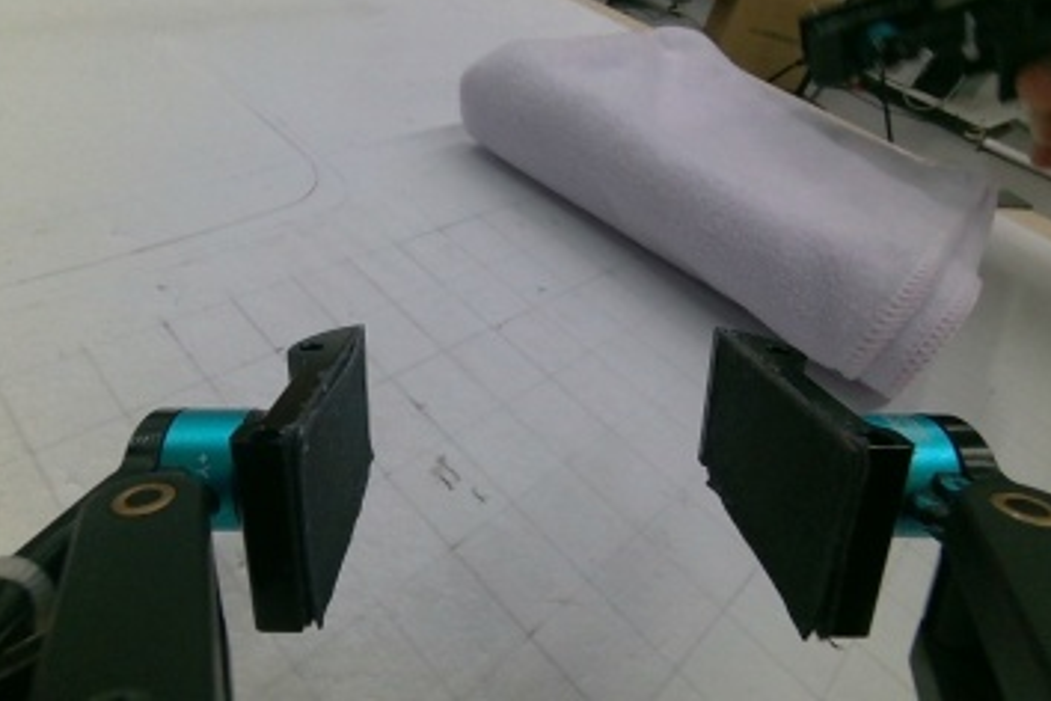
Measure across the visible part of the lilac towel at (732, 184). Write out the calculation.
True size ≈ 18.7 cm
Edges: (484, 56), (970, 307)
Size in pixels = √((970 − 484)² + (307 − 56)²) = 547 px
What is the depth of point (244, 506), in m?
0.07
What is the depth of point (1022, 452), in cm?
20.8
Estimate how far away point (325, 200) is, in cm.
22.7
